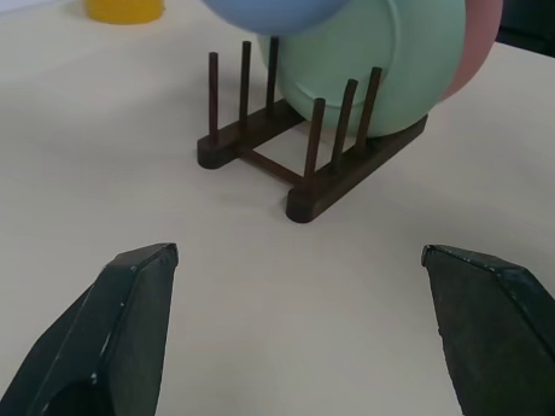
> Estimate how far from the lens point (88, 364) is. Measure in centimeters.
6.0
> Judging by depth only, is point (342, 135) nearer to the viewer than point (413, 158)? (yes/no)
yes
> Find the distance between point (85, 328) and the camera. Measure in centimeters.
6.4
